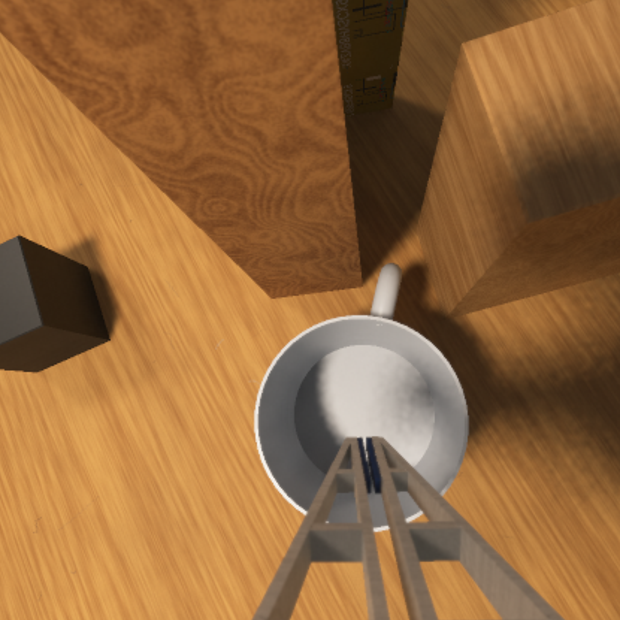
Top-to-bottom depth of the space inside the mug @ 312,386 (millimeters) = 64 mm
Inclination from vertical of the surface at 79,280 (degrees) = 0 degrees
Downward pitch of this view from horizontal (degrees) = 74 degrees
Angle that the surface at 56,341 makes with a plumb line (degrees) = 0 degrees
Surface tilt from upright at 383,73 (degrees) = 15 degrees
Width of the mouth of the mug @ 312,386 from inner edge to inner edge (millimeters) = 81 mm
